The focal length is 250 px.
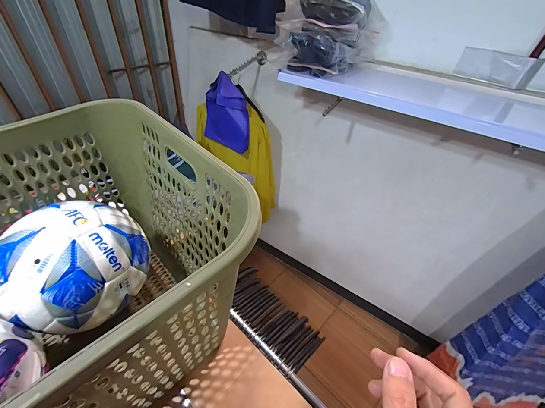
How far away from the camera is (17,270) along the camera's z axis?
0.326 metres

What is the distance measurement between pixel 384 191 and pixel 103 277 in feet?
3.983

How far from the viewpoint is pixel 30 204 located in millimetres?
437

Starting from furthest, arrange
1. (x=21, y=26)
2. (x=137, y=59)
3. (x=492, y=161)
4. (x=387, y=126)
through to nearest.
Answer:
1. (x=137, y=59)
2. (x=21, y=26)
3. (x=387, y=126)
4. (x=492, y=161)

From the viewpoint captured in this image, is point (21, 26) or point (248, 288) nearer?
point (248, 288)

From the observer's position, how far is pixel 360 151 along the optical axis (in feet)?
4.120

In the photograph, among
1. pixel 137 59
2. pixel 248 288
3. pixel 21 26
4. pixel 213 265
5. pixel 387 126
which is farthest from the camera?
pixel 137 59

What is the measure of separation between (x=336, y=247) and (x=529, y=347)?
832 millimetres

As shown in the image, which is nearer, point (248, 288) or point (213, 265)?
point (213, 265)

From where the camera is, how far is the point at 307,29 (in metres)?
0.937

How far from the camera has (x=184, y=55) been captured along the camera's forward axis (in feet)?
5.427

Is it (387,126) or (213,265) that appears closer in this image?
(213,265)

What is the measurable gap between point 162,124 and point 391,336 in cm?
162.6

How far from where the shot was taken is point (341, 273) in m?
1.490

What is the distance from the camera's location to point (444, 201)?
1124mm

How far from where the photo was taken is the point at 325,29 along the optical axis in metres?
0.893

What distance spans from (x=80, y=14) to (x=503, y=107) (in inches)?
80.05

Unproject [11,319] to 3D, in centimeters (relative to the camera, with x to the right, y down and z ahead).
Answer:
(-34.5, 15.3, 33.7)

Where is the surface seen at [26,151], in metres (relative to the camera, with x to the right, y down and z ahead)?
(-0.389, -0.084, 0.402)

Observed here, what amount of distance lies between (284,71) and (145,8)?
1.164 m

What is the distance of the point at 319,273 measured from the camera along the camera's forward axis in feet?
5.210

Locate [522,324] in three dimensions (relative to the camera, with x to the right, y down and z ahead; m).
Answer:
(0.840, 0.406, 0.854)

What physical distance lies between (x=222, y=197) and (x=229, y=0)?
1.074m
